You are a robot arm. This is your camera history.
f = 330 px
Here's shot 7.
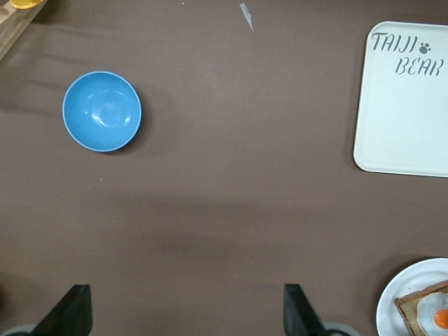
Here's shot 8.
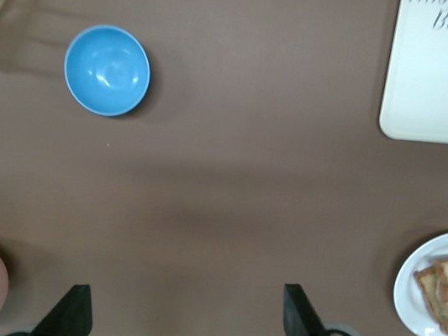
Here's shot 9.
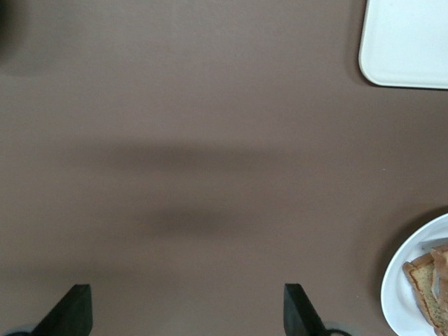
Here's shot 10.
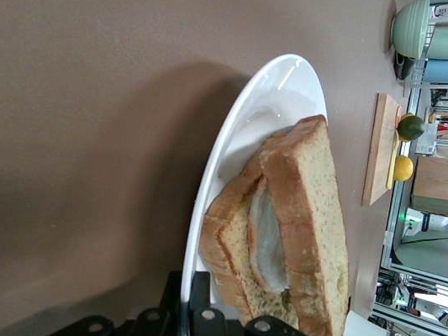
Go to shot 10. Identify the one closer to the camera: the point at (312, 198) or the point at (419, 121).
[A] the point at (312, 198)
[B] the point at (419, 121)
A
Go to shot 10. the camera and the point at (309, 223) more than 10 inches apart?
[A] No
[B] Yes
A
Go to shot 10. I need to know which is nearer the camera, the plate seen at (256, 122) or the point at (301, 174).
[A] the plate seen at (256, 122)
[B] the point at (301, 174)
B
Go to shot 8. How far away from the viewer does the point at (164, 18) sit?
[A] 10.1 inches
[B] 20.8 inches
B
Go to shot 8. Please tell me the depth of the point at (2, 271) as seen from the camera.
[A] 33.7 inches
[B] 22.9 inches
B
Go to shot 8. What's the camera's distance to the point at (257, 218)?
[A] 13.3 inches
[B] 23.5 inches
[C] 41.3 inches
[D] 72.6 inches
B
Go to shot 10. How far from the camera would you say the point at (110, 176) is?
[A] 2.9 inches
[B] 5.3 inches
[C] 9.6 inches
B
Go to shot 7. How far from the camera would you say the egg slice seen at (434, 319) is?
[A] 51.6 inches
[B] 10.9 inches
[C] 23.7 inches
C
